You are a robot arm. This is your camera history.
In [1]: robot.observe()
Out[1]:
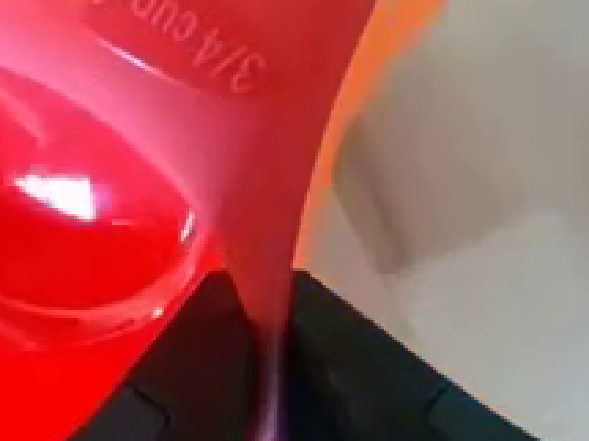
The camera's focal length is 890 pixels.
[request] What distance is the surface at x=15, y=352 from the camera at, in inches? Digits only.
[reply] 4.8
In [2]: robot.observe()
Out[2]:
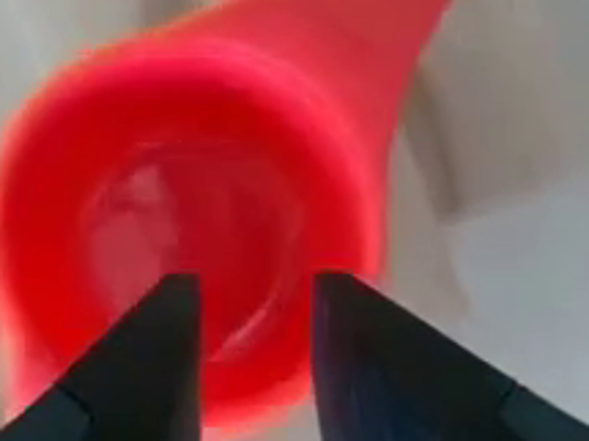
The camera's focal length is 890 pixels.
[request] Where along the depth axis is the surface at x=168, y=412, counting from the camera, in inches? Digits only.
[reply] 2.8
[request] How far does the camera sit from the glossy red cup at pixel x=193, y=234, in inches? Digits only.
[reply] 8.4
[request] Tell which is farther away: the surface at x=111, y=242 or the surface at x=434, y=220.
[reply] surface at x=434, y=220
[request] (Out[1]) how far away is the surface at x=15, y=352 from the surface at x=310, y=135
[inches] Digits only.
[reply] 2.2
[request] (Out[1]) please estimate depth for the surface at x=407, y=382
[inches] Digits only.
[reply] 3.1
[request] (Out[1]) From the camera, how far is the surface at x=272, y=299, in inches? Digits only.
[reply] 3.8
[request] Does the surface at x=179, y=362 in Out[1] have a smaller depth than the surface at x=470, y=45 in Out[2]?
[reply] yes
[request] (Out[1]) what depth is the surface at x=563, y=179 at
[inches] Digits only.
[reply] 8.6
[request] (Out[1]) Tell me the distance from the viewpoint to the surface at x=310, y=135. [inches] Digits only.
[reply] 3.9
